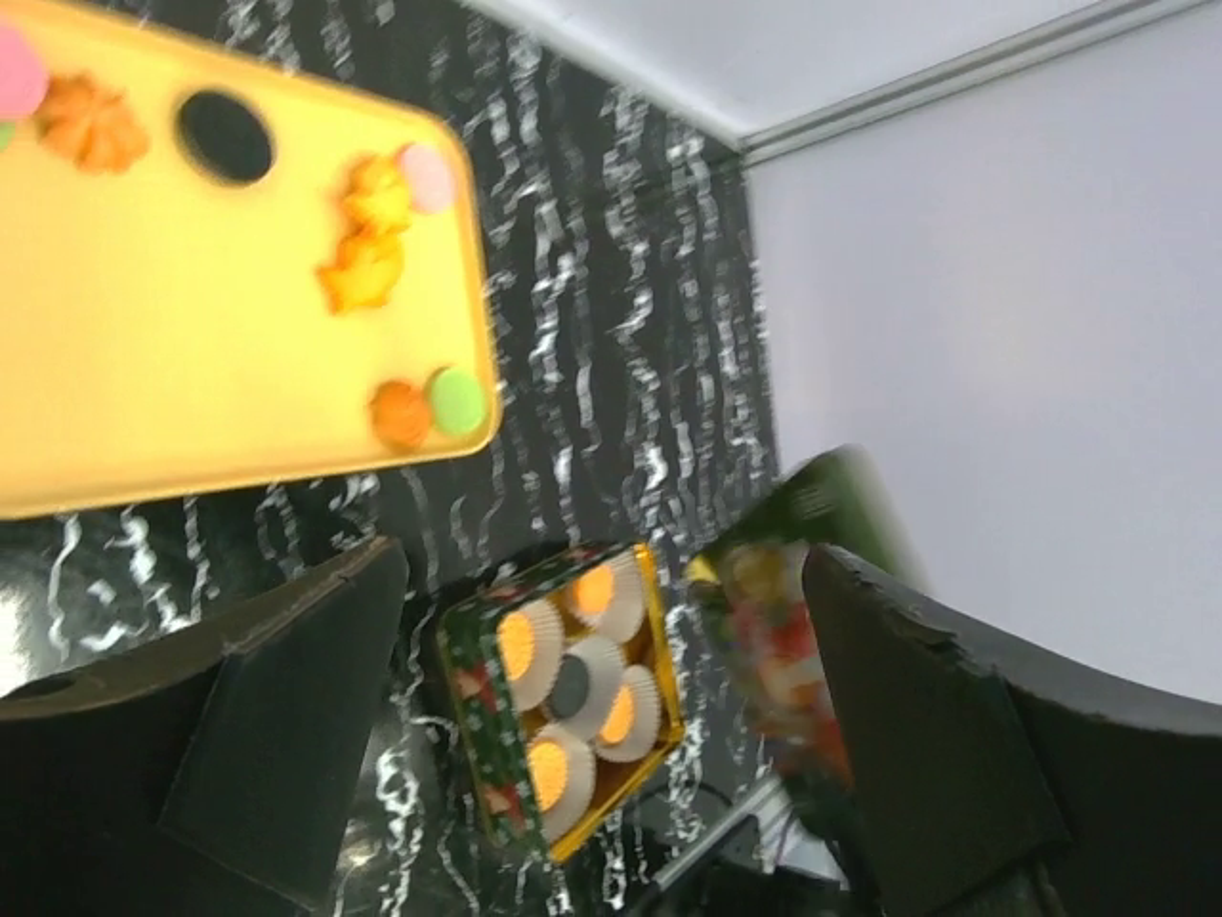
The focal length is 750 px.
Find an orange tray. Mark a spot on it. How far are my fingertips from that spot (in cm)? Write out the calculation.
Where the fingertips would meet: at (604, 562), depth ≈ 14.9 cm
Orange tray: at (180, 362), depth ≈ 36.0 cm
Ahead = object depth − fingertip depth = 36.0 − 14.9 = 21.1 cm
Right of the fingertips ≈ -21.0 cm
Down from the fingertips ≈ -7.0 cm
Distance = √(ahead² + right² + down²) = √(21.1² + (-21.0)² + (-7.0)²) = 30.6 cm
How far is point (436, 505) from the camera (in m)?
0.480
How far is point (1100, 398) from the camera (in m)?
0.721
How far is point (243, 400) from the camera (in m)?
0.383
